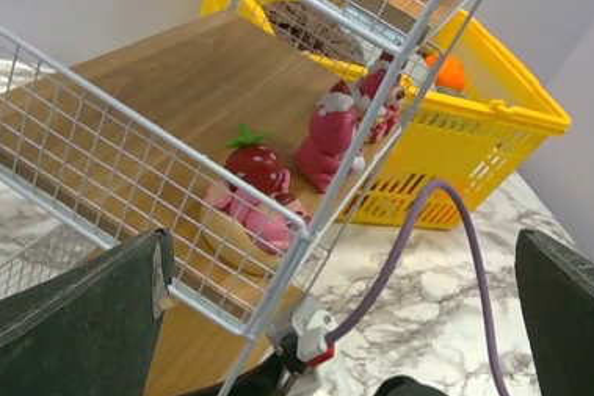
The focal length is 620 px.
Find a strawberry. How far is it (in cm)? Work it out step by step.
Location: (254, 162)
Edge pixels: (233, 142), (289, 180)
Apparent size = sqrt((289 - 233)**2 + (180 - 142)**2) = 68 px
Actual size ~ 3.7 cm
Distance from the camera = focal length * actual size / apparent size = 620 * 3.7 / 68 = 33.7 cm
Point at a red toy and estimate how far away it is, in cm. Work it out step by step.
Location: (334, 122)
Edge pixels: (309, 178), (351, 84)
Apparent size = sqrt((351 - 309)**2 + (178 - 84)**2) = 103 px
Actual size ~ 6.8 cm
Distance from the camera = focal length * actual size / apparent size = 620 * 6.8 / 103 = 40.9 cm
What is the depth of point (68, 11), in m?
0.76
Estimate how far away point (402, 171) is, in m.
0.77
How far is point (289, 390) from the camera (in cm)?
40.7
